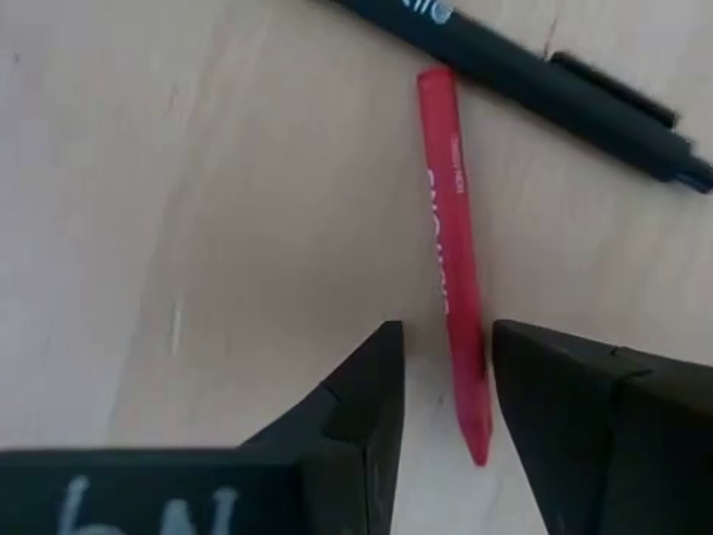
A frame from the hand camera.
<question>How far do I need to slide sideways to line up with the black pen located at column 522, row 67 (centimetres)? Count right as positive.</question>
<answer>1.5</answer>
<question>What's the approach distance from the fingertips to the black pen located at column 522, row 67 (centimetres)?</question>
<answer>1.0</answer>
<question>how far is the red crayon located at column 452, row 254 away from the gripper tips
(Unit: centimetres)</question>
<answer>2.2</answer>
